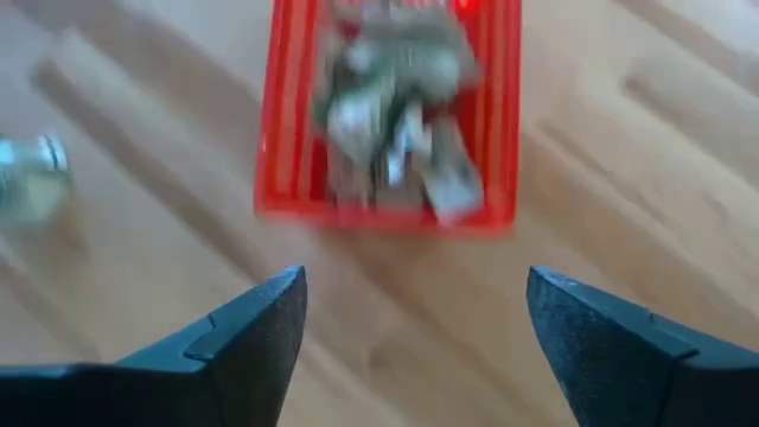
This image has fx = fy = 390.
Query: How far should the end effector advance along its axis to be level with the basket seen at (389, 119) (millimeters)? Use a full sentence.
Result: In the pointing direction, the distance still to close between the jaws and the basket seen at (389, 119) is 104 mm.
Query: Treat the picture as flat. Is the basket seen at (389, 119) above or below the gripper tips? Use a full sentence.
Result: In the picture, the basket seen at (389, 119) is above the gripper tips.
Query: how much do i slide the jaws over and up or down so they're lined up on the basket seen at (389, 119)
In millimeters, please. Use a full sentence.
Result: You point straight at the basket seen at (389, 119) after moving 9 mm left and 33 mm up.
